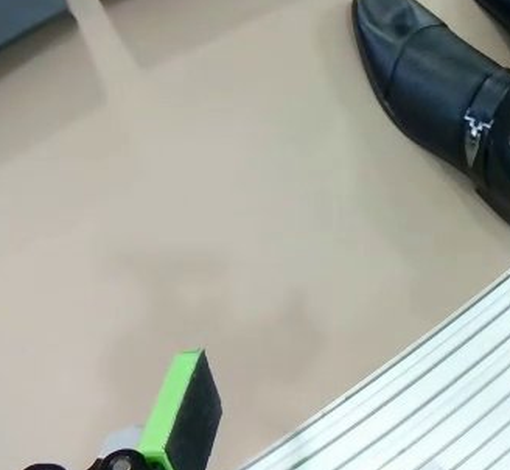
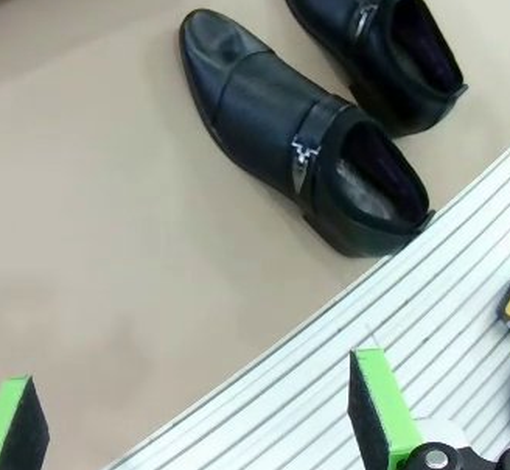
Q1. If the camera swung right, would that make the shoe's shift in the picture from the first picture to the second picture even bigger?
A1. yes

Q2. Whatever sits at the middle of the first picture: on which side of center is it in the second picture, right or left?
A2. left

